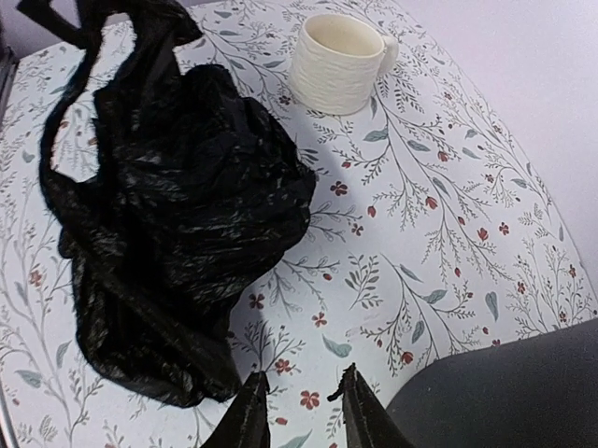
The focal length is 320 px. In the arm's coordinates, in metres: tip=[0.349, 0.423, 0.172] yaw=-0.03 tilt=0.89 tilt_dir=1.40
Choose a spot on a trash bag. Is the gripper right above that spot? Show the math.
Trash bag: pixel (193, 204)
Spot straight below the gripper: (270, 370)
Error right in the picture ≈ -0.052 m
Error up in the picture ≈ 0.090 m
Picture right, in the arm's axes = (cos(yaw), sin(yaw)) = (cos(-0.03), sin(-0.03)) = (1.000, -0.030)
Picture up, in the arm's axes = (-sin(yaw), cos(yaw)) = (0.030, 1.000)
Move = error right * picture right + error up * picture up = -0.052 * (1.000, -0.030) + 0.090 * (0.030, 1.000) = (-0.049, 0.092) m
Target = tip + move = (0.349, 0.423) + (-0.049, 0.092) = (0.300, 0.515) m
Distance to move = sqrt((-0.049)^2 + 0.092^2) = 0.104 m
Lined up (within 0.02 m)? 0.104 >= 0.02, so no
